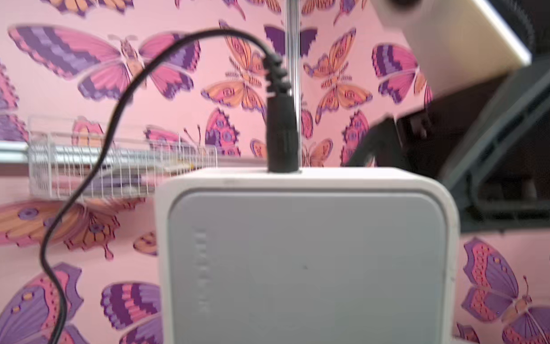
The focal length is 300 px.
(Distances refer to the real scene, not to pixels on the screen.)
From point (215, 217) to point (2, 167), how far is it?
64.2 cm

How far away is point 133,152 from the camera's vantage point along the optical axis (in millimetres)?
647

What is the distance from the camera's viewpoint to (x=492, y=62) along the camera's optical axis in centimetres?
14.1

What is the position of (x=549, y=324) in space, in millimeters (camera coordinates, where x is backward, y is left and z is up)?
(-554, -563, -292)

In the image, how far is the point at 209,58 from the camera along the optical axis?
0.837m

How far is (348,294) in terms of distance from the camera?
0.217 feet

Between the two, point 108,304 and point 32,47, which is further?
point 108,304

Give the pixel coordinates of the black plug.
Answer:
[281, 135]

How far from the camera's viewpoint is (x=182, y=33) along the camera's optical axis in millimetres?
795

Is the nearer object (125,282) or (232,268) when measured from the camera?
(232,268)

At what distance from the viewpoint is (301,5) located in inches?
40.86

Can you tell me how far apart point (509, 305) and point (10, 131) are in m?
1.010

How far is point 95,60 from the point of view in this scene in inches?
25.75

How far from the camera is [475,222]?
0.307ft

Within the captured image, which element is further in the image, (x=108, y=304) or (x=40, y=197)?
(x=108, y=304)

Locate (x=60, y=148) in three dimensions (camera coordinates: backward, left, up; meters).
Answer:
(-0.571, 0.372, 0.036)

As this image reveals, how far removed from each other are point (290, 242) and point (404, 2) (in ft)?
0.458

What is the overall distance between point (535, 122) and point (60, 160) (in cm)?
65.0
